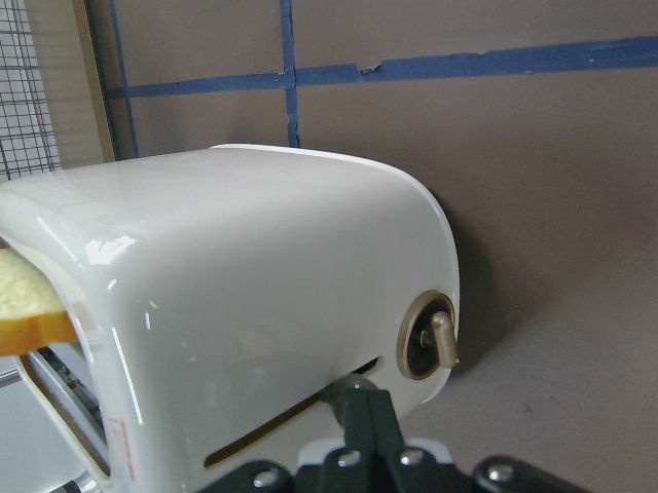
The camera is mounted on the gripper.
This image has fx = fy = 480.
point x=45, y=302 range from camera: 7 in
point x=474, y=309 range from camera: 9 in
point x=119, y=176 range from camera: 8 in
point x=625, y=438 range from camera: 8 in
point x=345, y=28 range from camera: 10 in
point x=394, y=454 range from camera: 4 in
